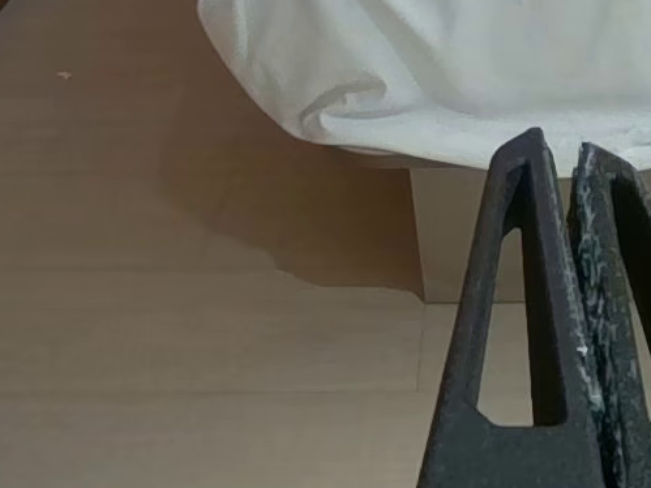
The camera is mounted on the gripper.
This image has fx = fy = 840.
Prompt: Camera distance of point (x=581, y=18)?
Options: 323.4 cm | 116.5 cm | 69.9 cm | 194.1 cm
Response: 69.9 cm

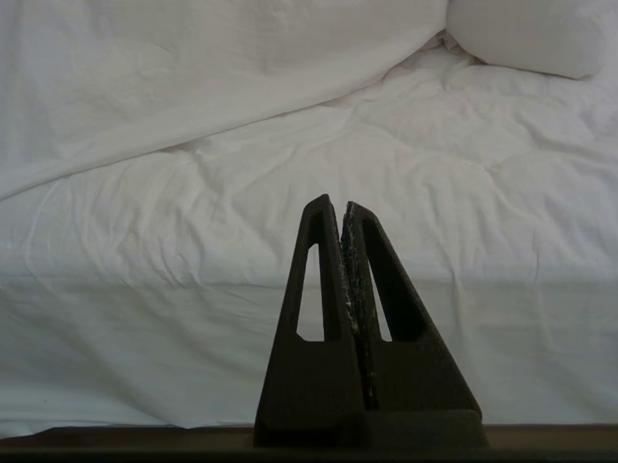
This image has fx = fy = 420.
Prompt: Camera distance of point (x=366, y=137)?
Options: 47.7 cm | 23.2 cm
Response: 47.7 cm

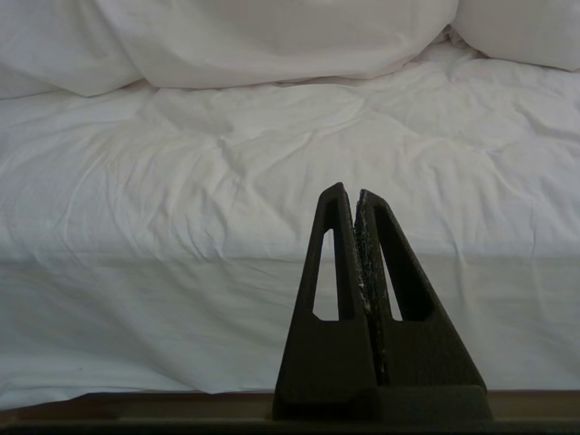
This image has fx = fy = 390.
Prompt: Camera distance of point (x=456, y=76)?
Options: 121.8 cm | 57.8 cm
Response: 57.8 cm

